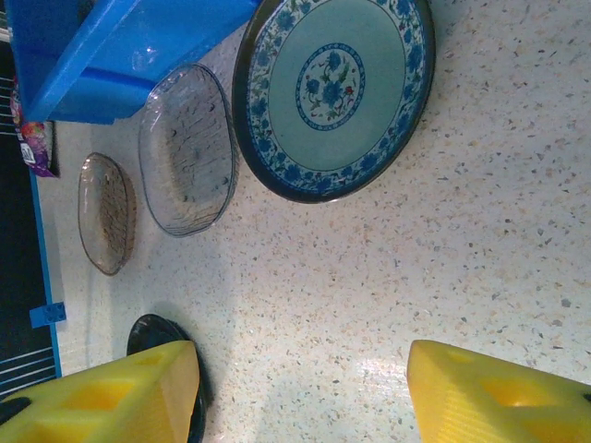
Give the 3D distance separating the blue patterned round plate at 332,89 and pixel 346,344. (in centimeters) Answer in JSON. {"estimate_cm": 16.7}
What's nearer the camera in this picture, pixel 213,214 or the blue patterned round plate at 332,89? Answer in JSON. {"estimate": "blue patterned round plate at 332,89"}
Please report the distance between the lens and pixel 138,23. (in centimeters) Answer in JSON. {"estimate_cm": 25.0}
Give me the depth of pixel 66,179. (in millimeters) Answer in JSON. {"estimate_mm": 558}
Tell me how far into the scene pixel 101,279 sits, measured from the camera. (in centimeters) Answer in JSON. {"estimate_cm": 50.1}
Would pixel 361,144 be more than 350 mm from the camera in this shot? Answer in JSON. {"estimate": false}
